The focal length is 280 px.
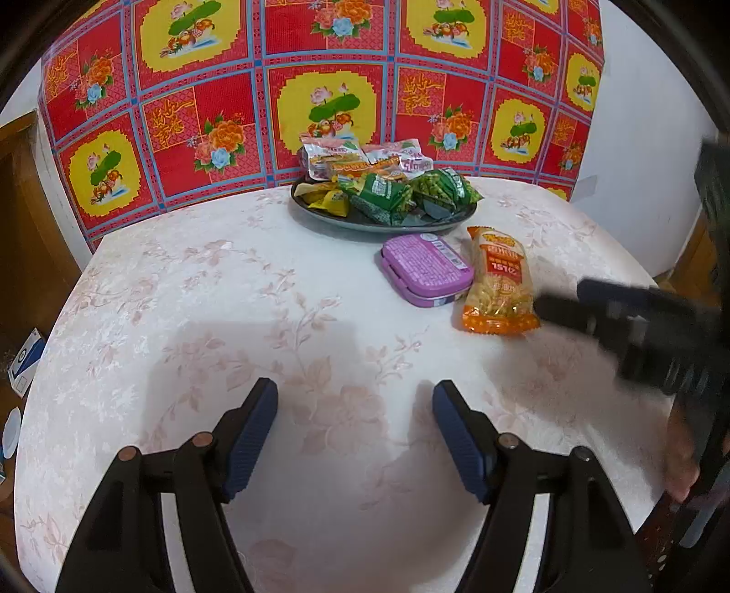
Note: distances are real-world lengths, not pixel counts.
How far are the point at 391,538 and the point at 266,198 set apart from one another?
0.991ft

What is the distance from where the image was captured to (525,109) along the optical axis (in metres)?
0.28

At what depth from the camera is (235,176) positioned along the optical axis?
0.28 m

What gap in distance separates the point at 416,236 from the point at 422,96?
0.754ft

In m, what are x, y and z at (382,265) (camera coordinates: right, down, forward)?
(0.019, -0.031, 0.187)

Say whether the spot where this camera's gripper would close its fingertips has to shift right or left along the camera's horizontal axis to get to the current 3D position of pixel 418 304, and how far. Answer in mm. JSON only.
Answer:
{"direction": "right", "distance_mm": 37}

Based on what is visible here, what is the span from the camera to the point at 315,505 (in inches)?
3.46

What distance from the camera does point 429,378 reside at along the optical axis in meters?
0.13

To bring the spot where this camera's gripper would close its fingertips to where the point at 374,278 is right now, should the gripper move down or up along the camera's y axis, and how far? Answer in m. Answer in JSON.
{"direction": "up", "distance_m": 0.056}

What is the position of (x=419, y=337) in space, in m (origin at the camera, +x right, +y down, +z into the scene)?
(0.035, 0.014, 0.146)

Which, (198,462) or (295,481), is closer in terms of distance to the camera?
(198,462)

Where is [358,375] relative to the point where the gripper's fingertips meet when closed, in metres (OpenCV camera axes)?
(0.002, -0.004, -0.001)

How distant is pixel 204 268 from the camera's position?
187mm

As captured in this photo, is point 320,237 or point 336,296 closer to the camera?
point 336,296

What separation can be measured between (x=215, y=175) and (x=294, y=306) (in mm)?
235

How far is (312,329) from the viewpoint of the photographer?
5.87 inches

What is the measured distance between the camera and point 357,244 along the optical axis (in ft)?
0.67

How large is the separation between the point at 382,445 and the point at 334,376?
40 mm

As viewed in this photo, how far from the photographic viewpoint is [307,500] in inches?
3.51

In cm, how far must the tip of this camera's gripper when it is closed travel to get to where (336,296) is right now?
5.7

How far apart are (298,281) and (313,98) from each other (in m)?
0.23

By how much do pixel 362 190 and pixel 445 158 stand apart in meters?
0.23

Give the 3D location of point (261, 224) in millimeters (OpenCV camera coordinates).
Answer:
(-82, -76, 229)

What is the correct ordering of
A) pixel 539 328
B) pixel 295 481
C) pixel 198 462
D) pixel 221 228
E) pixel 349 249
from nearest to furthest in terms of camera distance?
1. pixel 198 462
2. pixel 295 481
3. pixel 539 328
4. pixel 349 249
5. pixel 221 228

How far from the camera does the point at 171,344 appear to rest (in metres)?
0.14

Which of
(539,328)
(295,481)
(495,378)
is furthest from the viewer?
(539,328)

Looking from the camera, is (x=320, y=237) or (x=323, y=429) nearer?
(x=323, y=429)
